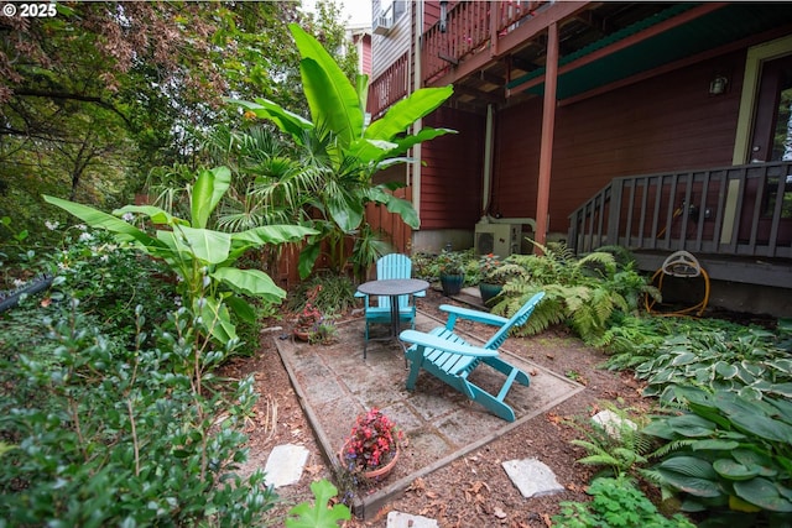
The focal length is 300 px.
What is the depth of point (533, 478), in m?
1.69
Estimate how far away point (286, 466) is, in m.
1.86
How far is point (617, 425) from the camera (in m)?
1.93
